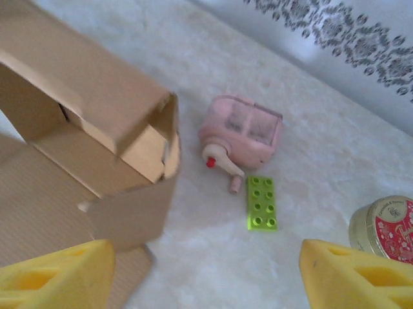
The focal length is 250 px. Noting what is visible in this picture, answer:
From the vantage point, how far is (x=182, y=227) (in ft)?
0.887

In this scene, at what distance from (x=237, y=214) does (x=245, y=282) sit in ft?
0.233

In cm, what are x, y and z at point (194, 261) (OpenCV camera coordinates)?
(-1.2, 10.5, 25.7)

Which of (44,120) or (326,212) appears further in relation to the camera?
(326,212)

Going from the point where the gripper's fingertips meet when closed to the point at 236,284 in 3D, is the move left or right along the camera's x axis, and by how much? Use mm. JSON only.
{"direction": "right", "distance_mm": 29}

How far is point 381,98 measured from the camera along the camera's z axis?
42.3 centimetres

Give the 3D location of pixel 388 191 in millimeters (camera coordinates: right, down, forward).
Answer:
(253, 48, 350)

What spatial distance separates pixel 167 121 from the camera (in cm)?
16.6

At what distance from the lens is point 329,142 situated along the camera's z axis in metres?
0.370

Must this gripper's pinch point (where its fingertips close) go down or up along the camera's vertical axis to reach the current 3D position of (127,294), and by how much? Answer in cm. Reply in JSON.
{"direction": "down", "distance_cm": 9.1}

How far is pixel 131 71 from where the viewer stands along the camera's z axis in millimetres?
160

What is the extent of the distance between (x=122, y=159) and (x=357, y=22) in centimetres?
38.8

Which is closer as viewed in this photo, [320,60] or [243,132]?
[243,132]

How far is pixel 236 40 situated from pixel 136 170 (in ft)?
0.980

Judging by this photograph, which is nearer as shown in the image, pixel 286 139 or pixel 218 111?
pixel 218 111

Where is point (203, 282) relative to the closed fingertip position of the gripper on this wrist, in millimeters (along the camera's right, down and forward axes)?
(-3, 88, 155)

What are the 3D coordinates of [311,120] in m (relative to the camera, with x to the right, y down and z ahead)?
(0.159, -0.056, 0.385)

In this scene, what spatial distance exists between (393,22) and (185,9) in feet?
1.073

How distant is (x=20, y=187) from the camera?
0.256 metres

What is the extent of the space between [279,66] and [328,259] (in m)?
0.411

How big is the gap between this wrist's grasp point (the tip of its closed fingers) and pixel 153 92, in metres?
0.104

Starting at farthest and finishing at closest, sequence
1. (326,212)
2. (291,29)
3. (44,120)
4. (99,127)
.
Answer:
(291,29), (326,212), (44,120), (99,127)

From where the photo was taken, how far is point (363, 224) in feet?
0.941

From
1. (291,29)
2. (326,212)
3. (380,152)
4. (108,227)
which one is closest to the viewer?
(108,227)

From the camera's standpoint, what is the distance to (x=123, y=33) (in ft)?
1.294

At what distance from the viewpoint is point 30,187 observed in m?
0.258

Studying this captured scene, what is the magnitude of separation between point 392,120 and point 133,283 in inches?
18.67
